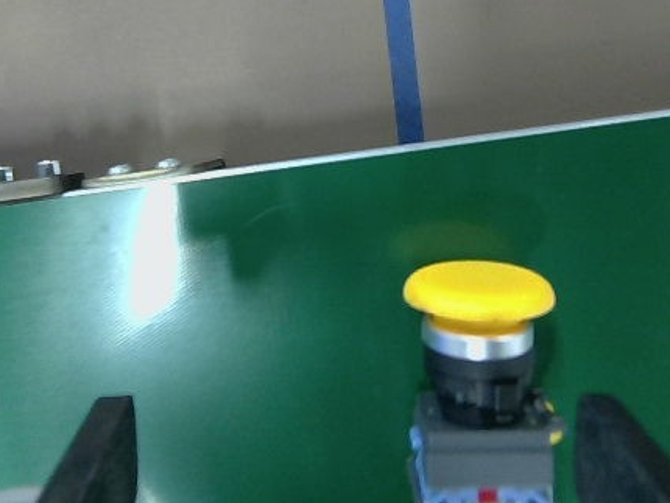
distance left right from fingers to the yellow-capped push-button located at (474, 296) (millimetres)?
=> 33 mm right
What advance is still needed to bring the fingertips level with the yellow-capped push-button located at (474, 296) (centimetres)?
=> 3.8 cm
